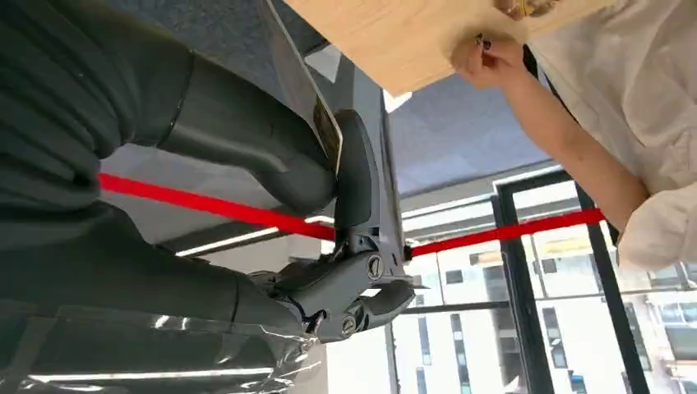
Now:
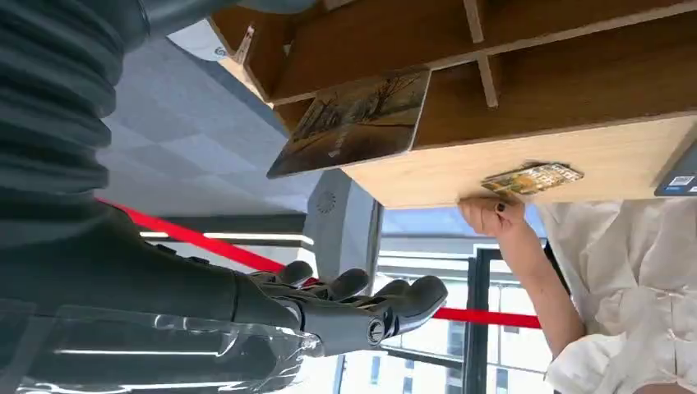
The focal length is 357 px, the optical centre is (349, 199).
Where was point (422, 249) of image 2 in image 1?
[441, 200]
